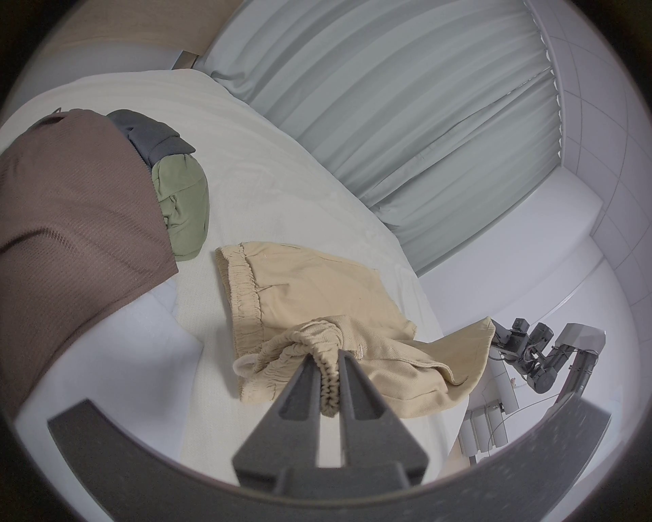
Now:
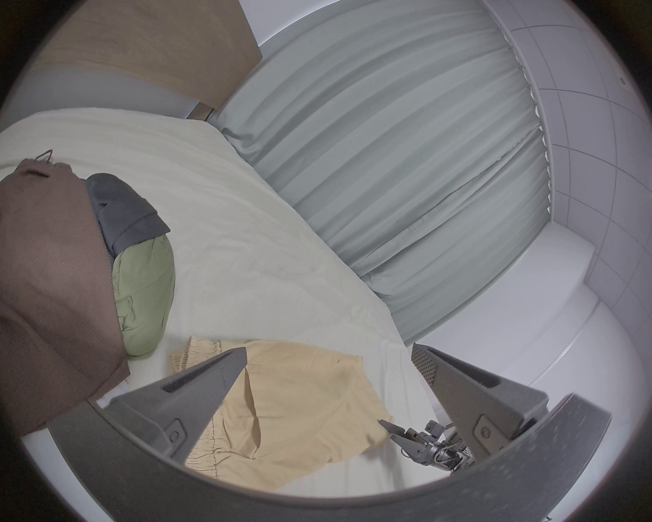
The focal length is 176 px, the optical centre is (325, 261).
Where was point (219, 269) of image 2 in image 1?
[244, 185]
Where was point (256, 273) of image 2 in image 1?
[278, 191]
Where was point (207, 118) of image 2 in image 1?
[193, 66]
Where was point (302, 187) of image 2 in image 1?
[303, 118]
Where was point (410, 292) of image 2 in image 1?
[418, 223]
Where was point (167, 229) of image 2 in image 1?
[192, 149]
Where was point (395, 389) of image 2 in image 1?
[411, 306]
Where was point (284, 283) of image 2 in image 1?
[303, 202]
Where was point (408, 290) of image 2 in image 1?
[416, 221]
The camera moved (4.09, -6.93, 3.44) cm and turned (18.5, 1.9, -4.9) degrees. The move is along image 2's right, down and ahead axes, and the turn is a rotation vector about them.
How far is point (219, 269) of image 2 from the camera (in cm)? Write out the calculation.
Same point in image 1: (244, 185)
Lens distortion: too large to triangulate
Depth ≈ 29.7 cm
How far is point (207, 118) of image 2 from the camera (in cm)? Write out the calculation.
Same point in image 1: (193, 66)
Lens distortion: too large to triangulate
Depth ≈ 67.5 cm
